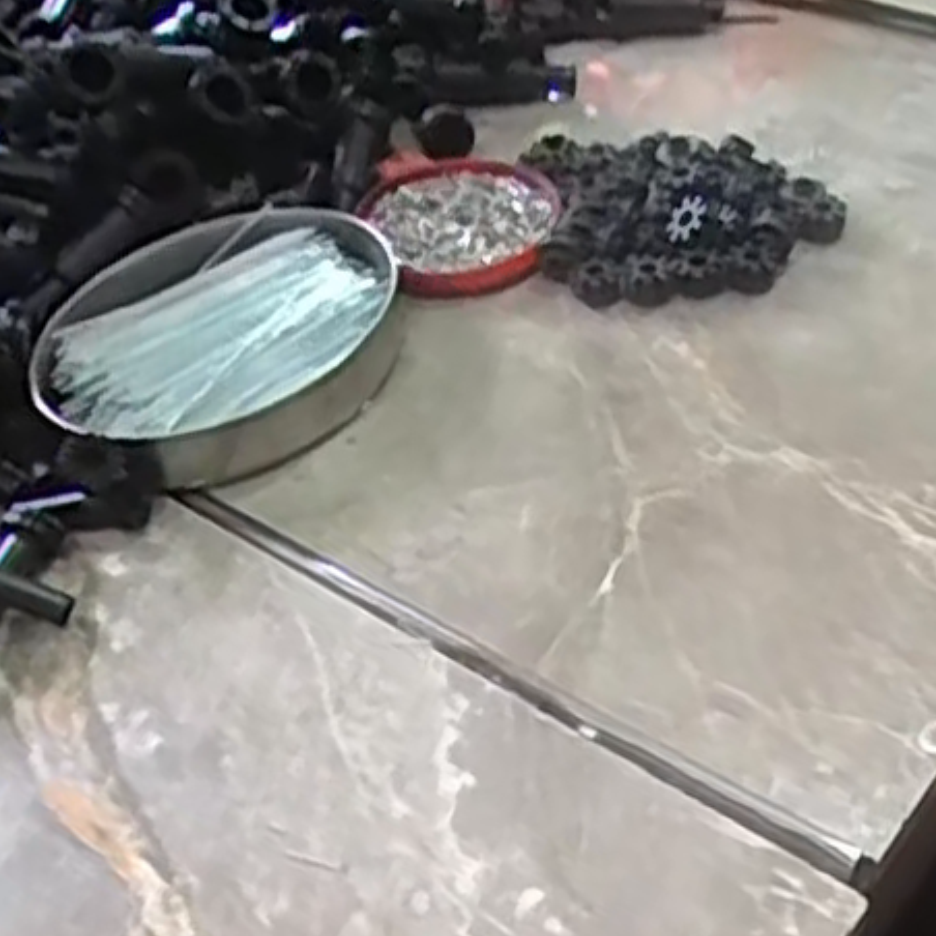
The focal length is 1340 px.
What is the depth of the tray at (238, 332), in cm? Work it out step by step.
Endpoints: (44, 419), (396, 256)
True span ~ 13.9 cm
Span in pixels = sqrt((396 - 44)**2 + (419 - 256)**2) = 388 px
Depth = focal length * true span / span in pixels = 1340 * 13.9 / 388 = 48.0 cm
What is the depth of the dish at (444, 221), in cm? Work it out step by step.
Endpoints: (357, 215), (562, 215)
True span ~ 8.3 cm
Span in pixels = 562 - 357 = 205 px
Depth = focal length * true span / span in pixels = 1340 * 8.3 / 205 = 54.3 cm
